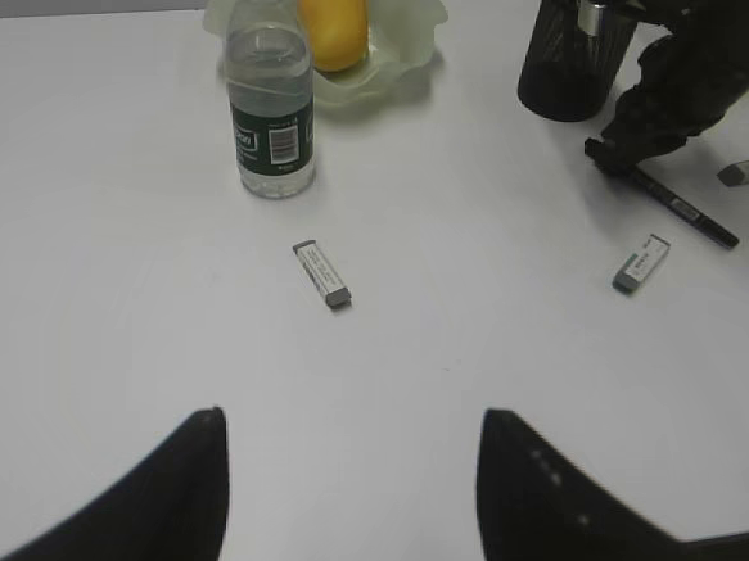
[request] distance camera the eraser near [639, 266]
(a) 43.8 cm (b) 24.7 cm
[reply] a
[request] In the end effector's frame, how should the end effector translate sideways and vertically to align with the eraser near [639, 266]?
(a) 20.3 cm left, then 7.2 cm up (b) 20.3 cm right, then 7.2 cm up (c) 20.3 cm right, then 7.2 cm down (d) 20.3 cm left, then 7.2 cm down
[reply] c
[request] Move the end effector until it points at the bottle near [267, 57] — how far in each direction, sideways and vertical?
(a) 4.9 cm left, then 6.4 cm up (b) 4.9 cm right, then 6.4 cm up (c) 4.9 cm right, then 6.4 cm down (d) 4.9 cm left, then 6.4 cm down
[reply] a
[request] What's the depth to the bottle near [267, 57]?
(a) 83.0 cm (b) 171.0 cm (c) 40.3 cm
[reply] c
